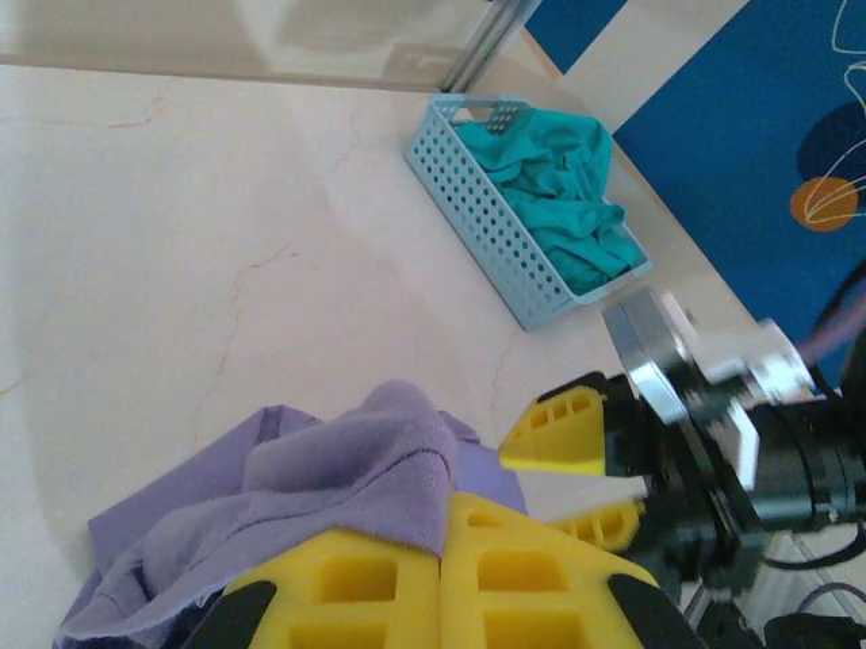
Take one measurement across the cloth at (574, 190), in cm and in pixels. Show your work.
Physical size ≈ 23.7 cm
Edge pixels: (519, 115), (630, 267)
Size in pixels = √((630 − 519)² + (267 − 115)²) = 188 px
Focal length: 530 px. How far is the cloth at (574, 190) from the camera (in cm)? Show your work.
Distance = focal length × physical size / size in pixels = 530 × 23.7 / 188 = 66.8 cm
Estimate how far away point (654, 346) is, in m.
0.196
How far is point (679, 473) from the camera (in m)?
0.221
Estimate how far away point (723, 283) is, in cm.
67.0
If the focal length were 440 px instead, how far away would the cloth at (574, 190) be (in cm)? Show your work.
Distance = focal length × physical size / size in pixels = 440 × 23.7 / 188 = 55.5 cm
